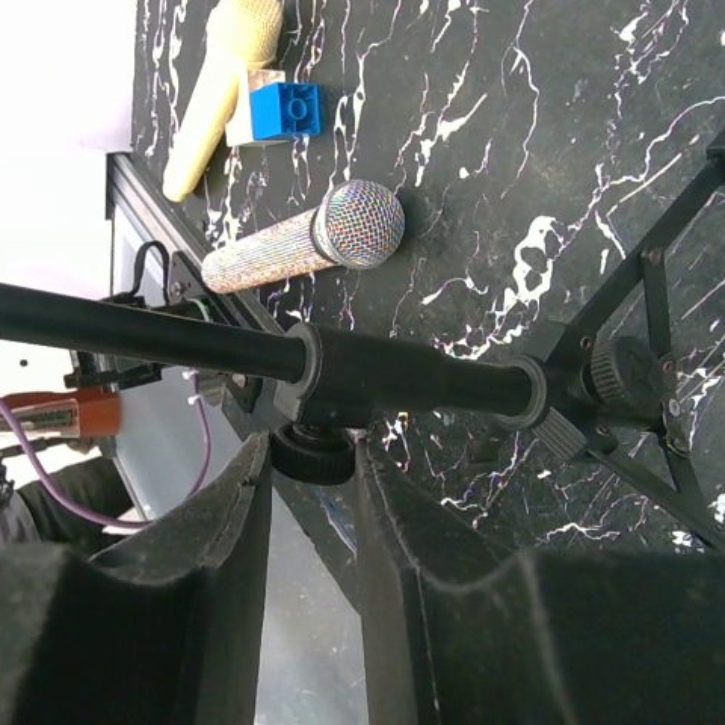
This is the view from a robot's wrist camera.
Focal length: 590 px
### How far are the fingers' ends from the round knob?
Around 7 mm

